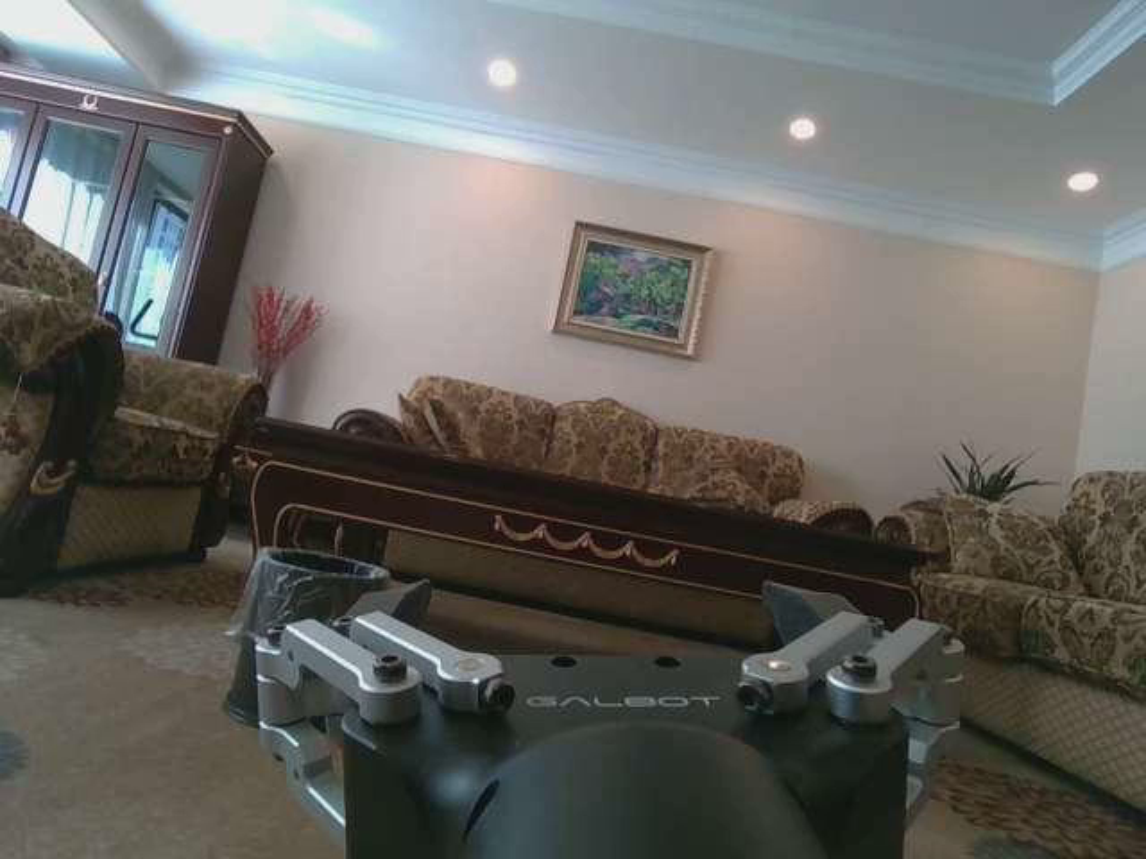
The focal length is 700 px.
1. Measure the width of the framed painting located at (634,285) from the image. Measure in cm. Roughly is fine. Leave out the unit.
78
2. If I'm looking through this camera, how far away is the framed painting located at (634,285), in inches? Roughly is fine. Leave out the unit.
155
